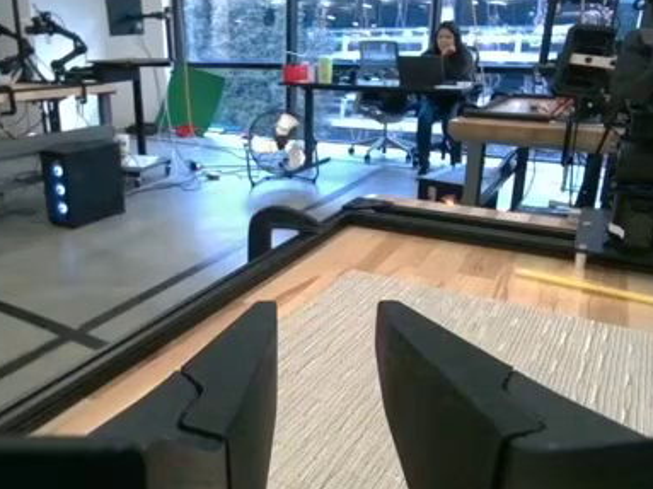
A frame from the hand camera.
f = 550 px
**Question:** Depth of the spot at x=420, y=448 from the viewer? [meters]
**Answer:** 0.085 m

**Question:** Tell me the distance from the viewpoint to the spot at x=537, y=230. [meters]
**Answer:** 0.756 m

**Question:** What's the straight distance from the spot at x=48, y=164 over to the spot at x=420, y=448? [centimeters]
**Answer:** 370.2 cm

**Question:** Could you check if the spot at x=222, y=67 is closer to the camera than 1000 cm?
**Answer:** yes

